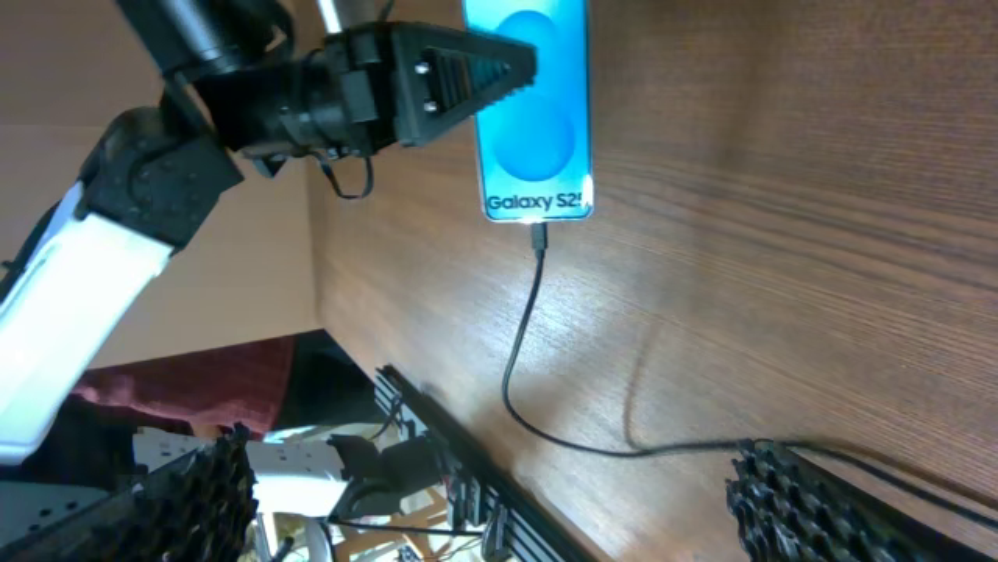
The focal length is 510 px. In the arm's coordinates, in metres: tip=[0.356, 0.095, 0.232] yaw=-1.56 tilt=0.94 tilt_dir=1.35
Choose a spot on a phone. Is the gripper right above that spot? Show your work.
Phone: at (532, 127)
Spot straight below the gripper: (907, 281)
Offset right in the picture ≈ -0.172 m
Offset up in the picture ≈ 0.073 m
Picture right, in the arm's axes = (cos(yaw), sin(yaw)) = (cos(-1.56), sin(-1.56)) = (0.011, -1.000)
Picture up, in the arm's axes = (-sin(yaw), cos(yaw)) = (1.000, 0.011)
Move = offset right × picture right + offset up × picture up = -0.172 × (0.011, -1.000) + 0.073 × (1.000, 0.011) = (0.071, 0.173) m
Goal = tip + move = (0.356, 0.095) + (0.071, 0.173) = (0.427, 0.268) m
Distance to move = √(0.071² + 0.173²) = 0.187 m
Lined up (within 0.02 m)? 0.187 ≥ 0.02, so no
